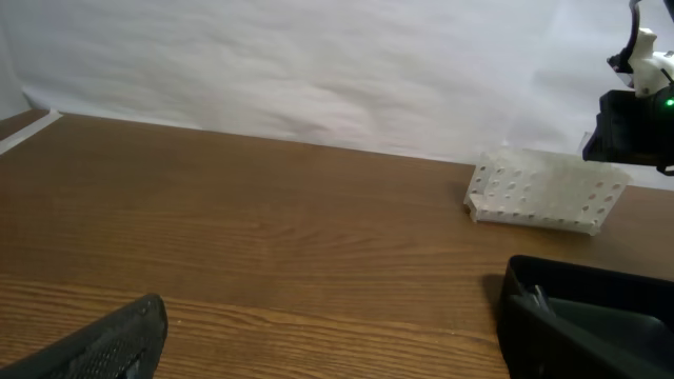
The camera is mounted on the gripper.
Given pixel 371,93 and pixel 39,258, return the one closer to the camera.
Pixel 39,258
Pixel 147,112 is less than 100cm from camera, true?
Yes
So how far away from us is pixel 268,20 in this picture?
About 55.1cm
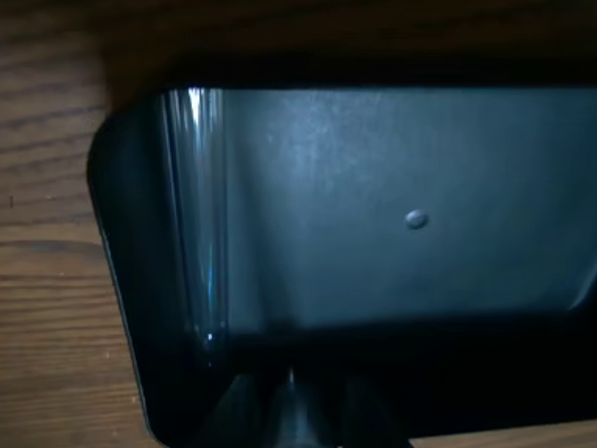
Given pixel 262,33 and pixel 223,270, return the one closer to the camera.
Pixel 262,33
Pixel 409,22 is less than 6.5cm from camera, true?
No
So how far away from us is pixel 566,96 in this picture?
About 14.9cm
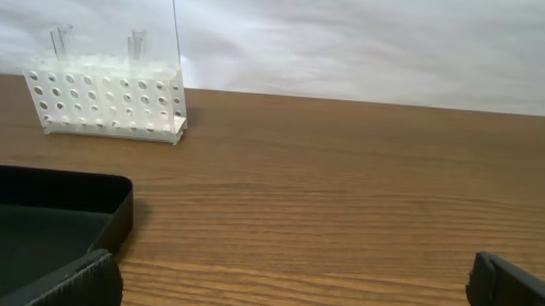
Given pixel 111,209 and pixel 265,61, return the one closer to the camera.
Pixel 111,209
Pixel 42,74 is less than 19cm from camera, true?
No
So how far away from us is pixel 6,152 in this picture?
About 45.3cm
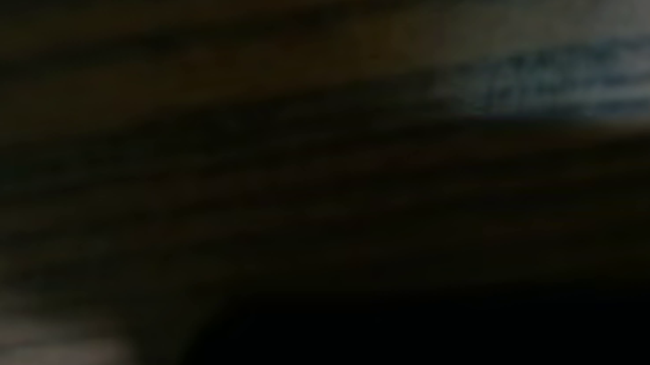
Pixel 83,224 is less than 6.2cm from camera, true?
No
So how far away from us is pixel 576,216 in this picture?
About 8.8cm
